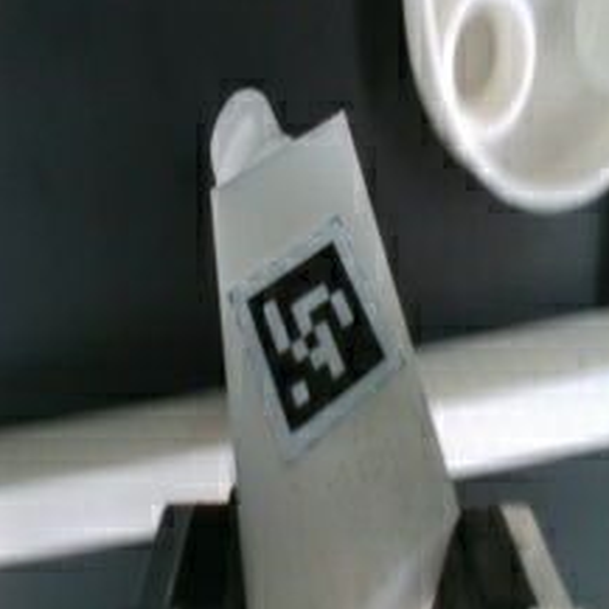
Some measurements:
- the spot at pixel (x=540, y=321) depth from viewpoint: 20.6 centimetres
- depth of the spot at pixel (x=489, y=88): 17.2 centimetres
- true distance the spot at pixel (x=21, y=500) to the spot at pixel (x=540, y=321): 23.2 centimetres
- depth to the spot at pixel (x=458, y=467): 18.6 centimetres
